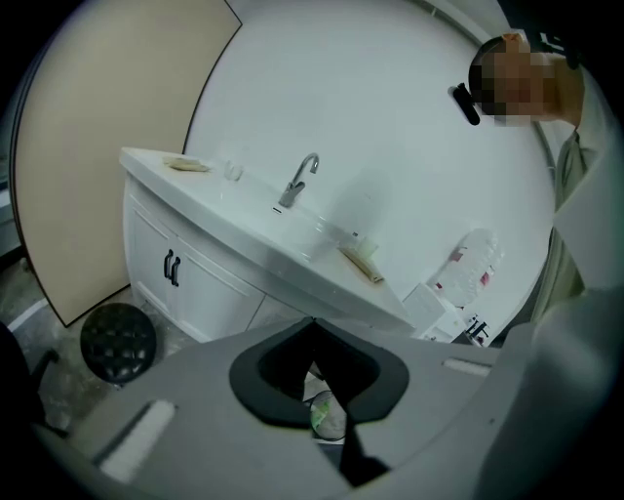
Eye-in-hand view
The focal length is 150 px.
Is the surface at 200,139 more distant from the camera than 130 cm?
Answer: No.
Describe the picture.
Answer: A fisheye view shows a white vanity with a sink against a white wall, a black tufted stool, a beige panel, a person with a blurred face at the upper right, and a black-jawed gripper in the foreground.
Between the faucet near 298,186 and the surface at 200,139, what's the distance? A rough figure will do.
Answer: 74 cm.
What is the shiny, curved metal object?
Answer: It is a faucet.
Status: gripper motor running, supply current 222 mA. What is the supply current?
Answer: The supply current is 222 mA.
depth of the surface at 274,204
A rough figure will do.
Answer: 64 cm.
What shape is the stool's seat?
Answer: The stool's seat is round.
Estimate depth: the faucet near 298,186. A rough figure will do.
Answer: 58 cm.
